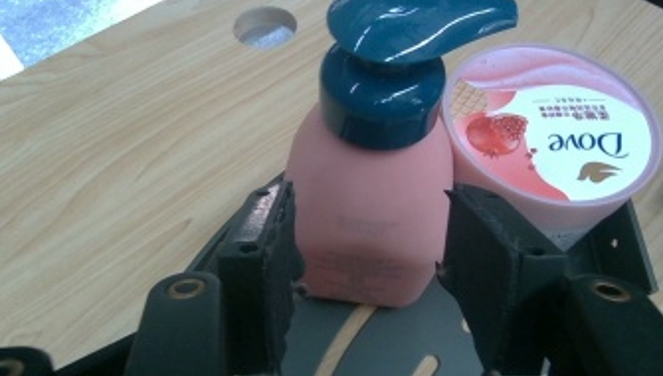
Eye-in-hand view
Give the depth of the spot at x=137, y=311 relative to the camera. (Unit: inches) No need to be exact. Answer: 9 in
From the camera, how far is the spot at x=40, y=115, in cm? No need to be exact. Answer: 29 cm
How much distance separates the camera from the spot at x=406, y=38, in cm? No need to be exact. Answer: 11 cm
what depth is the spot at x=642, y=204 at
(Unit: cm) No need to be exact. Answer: 25 cm
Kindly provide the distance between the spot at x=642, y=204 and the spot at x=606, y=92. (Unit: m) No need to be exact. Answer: 0.09 m
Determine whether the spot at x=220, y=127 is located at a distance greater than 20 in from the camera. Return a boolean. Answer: false
